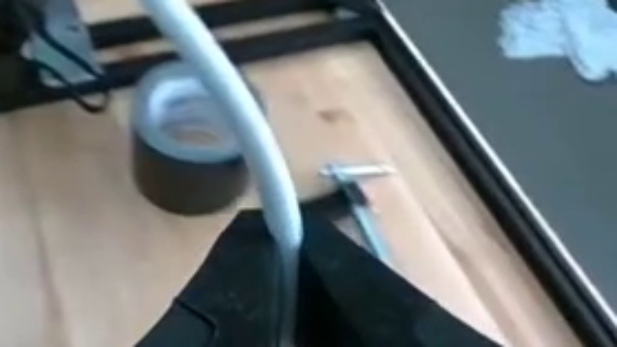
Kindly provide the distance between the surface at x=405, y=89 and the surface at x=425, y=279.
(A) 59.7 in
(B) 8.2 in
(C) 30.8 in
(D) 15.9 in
(B) 8.2 in
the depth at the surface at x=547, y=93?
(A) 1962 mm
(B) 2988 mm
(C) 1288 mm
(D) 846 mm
(A) 1962 mm
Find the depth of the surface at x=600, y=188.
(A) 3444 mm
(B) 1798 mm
(B) 1798 mm
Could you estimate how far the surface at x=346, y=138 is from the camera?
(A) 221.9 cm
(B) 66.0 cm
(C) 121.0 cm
(B) 66.0 cm
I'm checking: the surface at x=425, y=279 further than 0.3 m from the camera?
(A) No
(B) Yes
(B) Yes
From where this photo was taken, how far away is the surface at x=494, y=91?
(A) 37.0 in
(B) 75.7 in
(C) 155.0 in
(B) 75.7 in
